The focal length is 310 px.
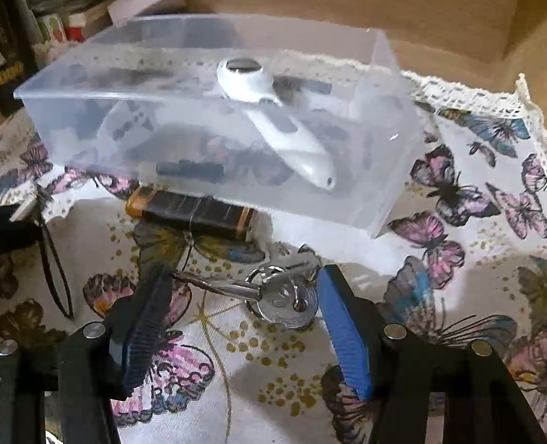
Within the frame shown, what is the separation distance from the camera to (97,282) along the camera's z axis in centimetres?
15.2

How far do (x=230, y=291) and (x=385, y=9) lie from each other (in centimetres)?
35.9

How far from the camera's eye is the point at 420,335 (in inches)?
5.62

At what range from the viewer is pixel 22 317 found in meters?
0.129

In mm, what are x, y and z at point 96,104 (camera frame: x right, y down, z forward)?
(-100, -65, 145)

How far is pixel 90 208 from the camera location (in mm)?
182

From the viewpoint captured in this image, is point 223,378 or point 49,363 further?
point 223,378

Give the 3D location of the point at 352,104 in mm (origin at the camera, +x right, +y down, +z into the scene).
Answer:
(76, -108, 270)

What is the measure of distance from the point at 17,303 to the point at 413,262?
23.9 cm

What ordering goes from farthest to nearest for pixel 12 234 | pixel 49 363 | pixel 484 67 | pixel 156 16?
pixel 484 67 > pixel 156 16 > pixel 12 234 > pixel 49 363

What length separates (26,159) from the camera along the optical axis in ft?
0.672

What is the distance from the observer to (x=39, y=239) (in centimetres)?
15.1

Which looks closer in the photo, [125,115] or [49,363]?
[49,363]

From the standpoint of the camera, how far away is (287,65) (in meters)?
0.295

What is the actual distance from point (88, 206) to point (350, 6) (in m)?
0.351

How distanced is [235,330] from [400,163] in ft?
0.368

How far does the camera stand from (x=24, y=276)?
0.479 ft

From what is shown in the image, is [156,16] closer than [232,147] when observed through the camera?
No

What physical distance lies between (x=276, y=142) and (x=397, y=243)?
97 mm

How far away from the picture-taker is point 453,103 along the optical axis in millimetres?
277

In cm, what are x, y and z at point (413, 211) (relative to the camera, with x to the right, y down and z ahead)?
(9.5, -0.5, 19.5)

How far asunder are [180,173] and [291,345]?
118 millimetres

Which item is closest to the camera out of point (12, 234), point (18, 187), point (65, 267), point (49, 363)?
point (49, 363)
